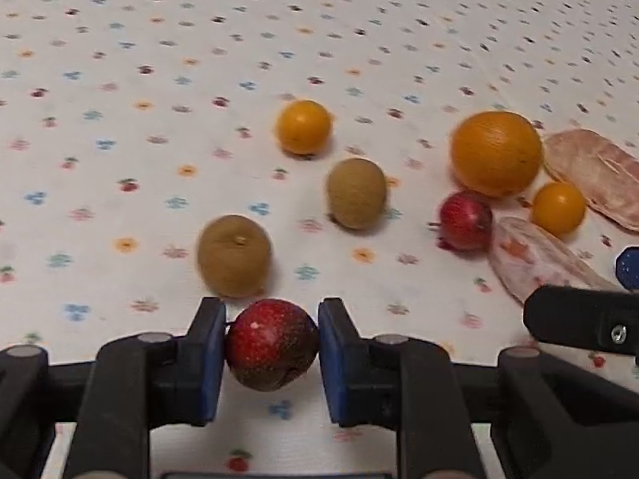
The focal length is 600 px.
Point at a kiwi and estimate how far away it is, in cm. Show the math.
Pixel: (234, 251)
Endpoints: (233, 214), (233, 297)
Size in the image = 297 - 214 = 83 px
Physical size ~ 2.8 cm
Distance from the camera = focal length * physical size / size in the image = 600 * 2.8 / 83 = 20.2 cm
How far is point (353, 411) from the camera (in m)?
0.103
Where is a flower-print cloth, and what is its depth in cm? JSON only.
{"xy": [91, 103], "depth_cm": 27.4}
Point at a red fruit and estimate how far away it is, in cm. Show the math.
Pixel: (462, 215)
Endpoints: (465, 191), (465, 251)
Size in the image = 251 - 191 = 60 px
Physical size ~ 2.4 cm
Distance from the camera = focal length * physical size / size in the image = 600 * 2.4 / 60 = 24.0 cm
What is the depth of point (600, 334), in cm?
15.1
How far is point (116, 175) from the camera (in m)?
0.240
